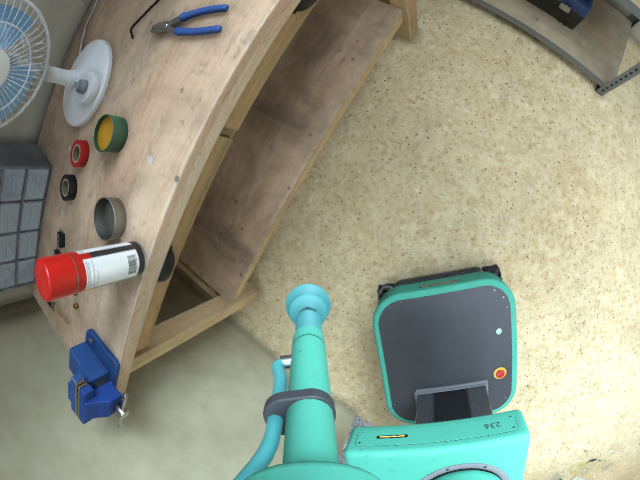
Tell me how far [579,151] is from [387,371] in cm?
116.3

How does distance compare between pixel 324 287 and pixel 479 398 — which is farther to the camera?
pixel 324 287

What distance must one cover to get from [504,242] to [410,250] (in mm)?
387

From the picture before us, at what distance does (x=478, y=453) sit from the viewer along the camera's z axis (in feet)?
1.19

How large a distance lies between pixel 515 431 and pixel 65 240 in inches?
39.41

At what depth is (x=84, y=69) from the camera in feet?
1.57

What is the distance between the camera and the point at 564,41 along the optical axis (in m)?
0.81

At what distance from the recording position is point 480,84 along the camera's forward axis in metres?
1.04

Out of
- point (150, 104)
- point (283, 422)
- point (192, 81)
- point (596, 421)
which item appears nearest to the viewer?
point (283, 422)

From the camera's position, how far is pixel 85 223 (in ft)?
1.84

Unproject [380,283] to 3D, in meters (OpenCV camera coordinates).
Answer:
(0.249, 0.179, 1.274)

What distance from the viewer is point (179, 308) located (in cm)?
138.4

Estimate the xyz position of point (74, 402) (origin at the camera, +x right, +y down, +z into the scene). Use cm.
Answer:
(-55.3, 36.6, 49.3)

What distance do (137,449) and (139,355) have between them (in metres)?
0.32

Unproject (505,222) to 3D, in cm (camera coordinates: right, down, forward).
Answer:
(72.5, -6.8, 108.8)

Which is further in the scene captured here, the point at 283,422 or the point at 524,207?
the point at 524,207

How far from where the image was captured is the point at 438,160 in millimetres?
1143

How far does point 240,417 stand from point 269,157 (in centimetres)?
97.3

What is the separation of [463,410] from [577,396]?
841 millimetres

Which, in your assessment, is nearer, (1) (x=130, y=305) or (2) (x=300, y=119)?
(1) (x=130, y=305)

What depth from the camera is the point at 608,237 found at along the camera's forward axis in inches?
36.90

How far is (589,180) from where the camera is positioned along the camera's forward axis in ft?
3.10

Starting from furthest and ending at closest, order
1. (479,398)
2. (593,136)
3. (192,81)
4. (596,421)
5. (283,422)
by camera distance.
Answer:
1. (596,421)
2. (593,136)
3. (479,398)
4. (192,81)
5. (283,422)
